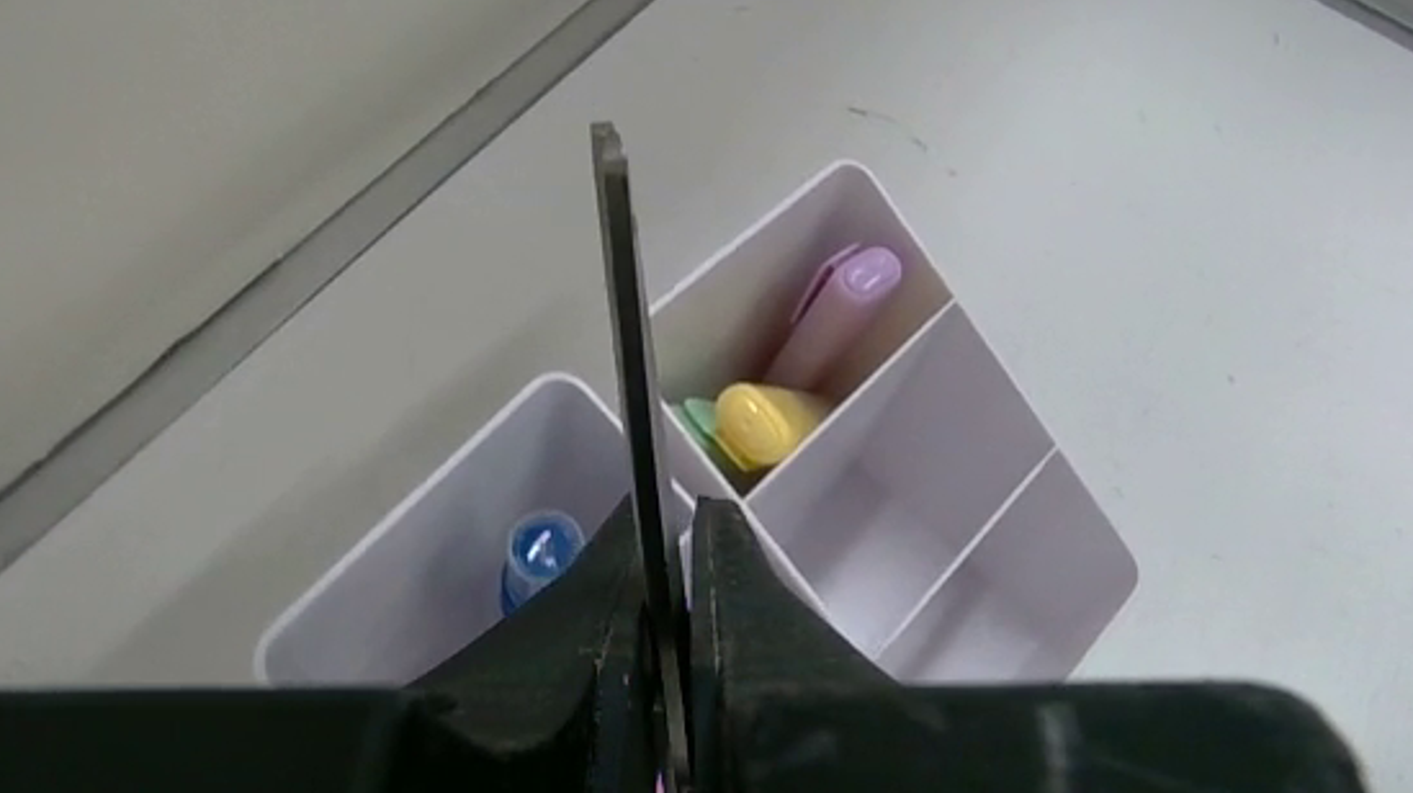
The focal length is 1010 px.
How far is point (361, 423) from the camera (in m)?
0.371
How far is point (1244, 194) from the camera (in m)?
0.493
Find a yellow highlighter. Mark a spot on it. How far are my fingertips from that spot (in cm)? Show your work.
Where the fingertips would meet: pixel (683, 515), depth ≈ 14.9 cm
Yellow highlighter: pixel (763, 423), depth ≈ 25.9 cm
Forward = object depth - fingertip depth = 25.9 - 14.9 = 11.0 cm
Right of the fingertips ≈ 1.6 cm
Down from the fingertips ≈ -1.2 cm
Total distance = √(forward² + right² + down²) = √(11.0² + 1.6² + (-1.2)²) = 11.2 cm
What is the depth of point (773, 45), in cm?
49.4
